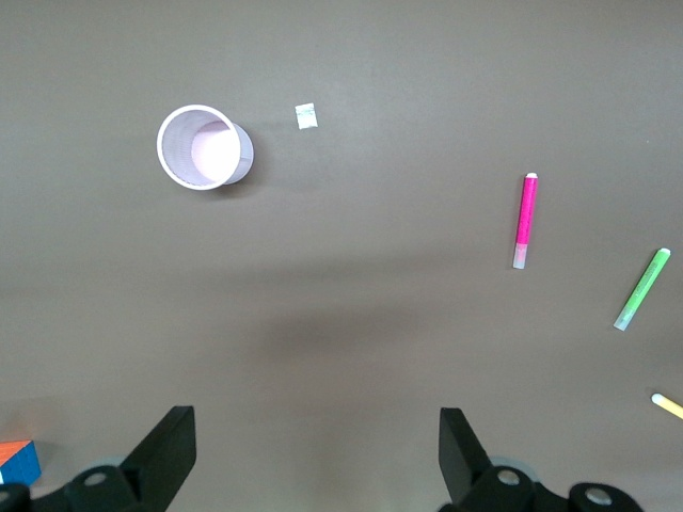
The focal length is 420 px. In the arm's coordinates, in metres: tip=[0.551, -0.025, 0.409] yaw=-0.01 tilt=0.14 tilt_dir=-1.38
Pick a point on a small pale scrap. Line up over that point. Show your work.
Small pale scrap: pixel (306, 117)
Spot straight below the gripper: (328, 240)
Offset right in the image ≈ -0.024 m
Offset up in the image ≈ 0.160 m
Image right, in the arm's axes = (cos(yaw), sin(yaw)) = (cos(-0.01), sin(-0.01)) = (1.000, -0.010)
Image up, in the arm's axes = (-sin(yaw), cos(yaw)) = (0.010, 1.000)
Move = offset right × image right + offset up × image up = -0.024 × (1.000, -0.010) + 0.160 × (0.010, 1.000) = (-0.022, 0.160) m
Target = tip + move = (0.551, -0.025) + (-0.022, 0.160) = (0.529, 0.135) m
Distance to move = √((-0.022)² + 0.160²) = 0.162 m
Already lined up (within 0.02 m)? 0.162 ≥ 0.02, so no
